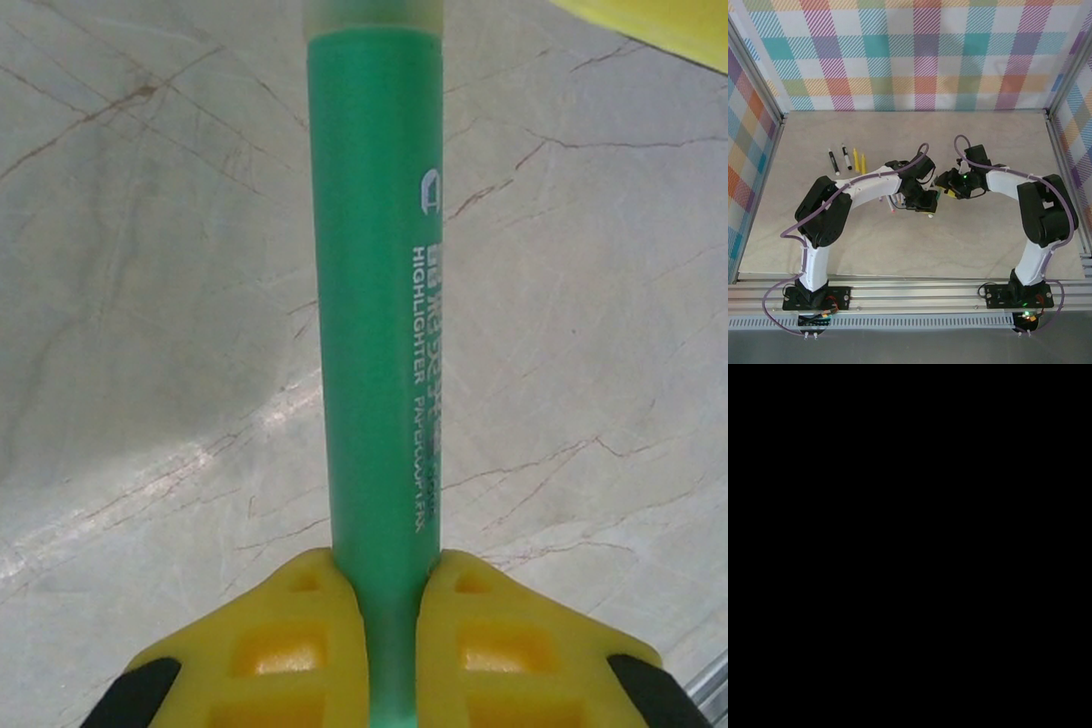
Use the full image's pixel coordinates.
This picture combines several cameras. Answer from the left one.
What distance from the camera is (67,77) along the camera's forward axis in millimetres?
88

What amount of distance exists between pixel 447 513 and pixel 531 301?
0.058 m

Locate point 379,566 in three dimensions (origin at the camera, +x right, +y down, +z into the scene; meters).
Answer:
(0.002, 0.026, 0.077)

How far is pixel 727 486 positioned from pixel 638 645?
0.609 ft

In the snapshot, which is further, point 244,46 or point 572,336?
point 572,336

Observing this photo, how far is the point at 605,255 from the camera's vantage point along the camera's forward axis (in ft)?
0.487

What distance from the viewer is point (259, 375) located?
117 mm

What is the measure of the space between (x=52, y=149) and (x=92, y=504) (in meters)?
0.061

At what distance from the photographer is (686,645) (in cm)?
24.3

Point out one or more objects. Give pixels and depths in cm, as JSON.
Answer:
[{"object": "green highlighter pen", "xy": [372, 304], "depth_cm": 6.7}]

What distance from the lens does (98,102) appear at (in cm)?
9.1

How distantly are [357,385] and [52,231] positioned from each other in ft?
0.189

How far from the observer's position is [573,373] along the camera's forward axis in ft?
0.516

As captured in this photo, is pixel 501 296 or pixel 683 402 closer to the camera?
pixel 501 296

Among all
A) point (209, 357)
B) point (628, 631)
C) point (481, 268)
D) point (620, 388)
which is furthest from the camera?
point (628, 631)

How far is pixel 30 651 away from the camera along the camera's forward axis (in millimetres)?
114

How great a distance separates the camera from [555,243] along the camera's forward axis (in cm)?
14.0

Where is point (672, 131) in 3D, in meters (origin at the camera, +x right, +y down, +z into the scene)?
(0.077, -0.058, 0.145)
